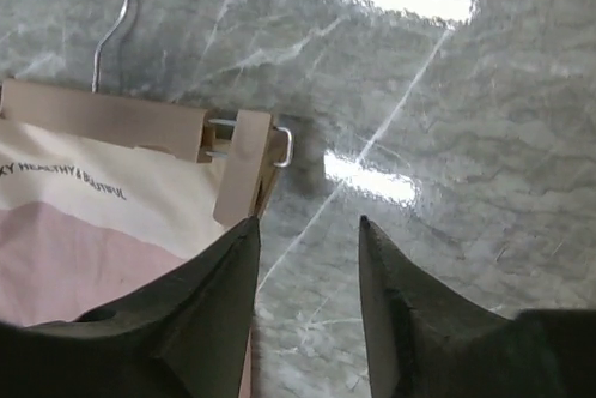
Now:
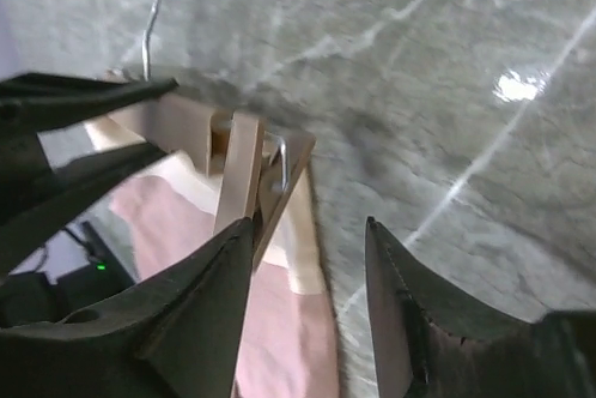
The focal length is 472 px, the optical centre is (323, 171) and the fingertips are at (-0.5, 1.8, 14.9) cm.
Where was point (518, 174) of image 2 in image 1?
[407, 134]
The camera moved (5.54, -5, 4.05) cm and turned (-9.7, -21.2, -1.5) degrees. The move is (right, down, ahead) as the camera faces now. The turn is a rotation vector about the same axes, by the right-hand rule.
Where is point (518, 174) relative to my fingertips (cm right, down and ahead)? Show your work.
Match in image 1: (407, 134)
Lens distortion: small
Corrected for the turn = (407, 134) rotated by (9.7, 21.2, 1.5) degrees = (619, 44)
Parallax in y = 44 - 174 = -130 px
Pixels from centre = 44 - 171 = -127 px
Depth = (focal length * move down - pixels from centre * move ahead) / parallax = (472 * (-5) - (-127) * 4.05) / (-130) = (-2360 - (-514.35)) / (-130) = -1845.65 / (-130) = 14.2 cm
Right of the camera = (x - centre x) * depth / focal length = (518 - 323) * 14.2 / 472 = 5.9 cm
Down from the camera = (y - centre y) * depth / focal length = (174 - 171) * 14.2 / 472 = 0.1 cm
From the fingertips = (right, down, depth) - fingertips = (5.9, 0.1, 14.2) - (-0.5, 1.8, 14.9) = (6.4, -1.7, -0.7) cm
Would closing now pinch that exact spot? no
